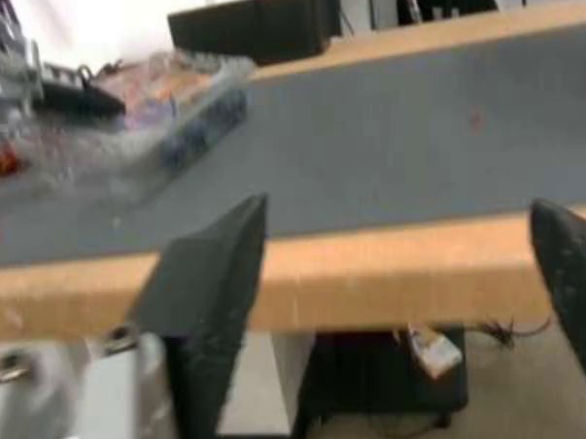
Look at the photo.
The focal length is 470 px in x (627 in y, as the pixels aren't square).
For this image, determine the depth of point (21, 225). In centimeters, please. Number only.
35.2

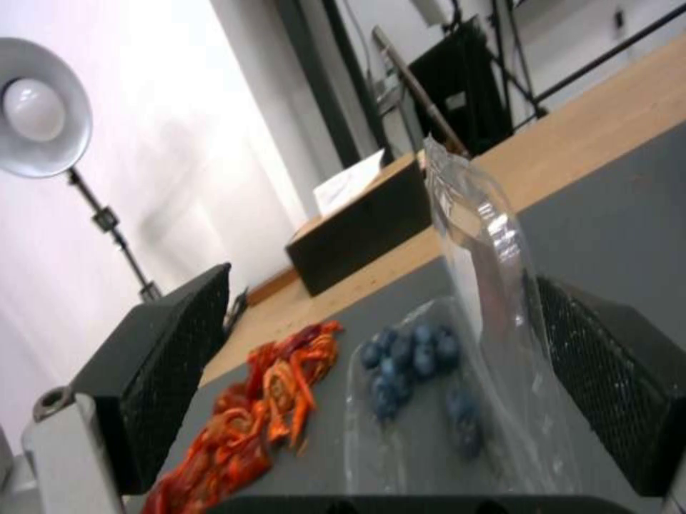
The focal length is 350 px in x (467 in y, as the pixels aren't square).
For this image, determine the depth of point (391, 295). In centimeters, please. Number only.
41.8

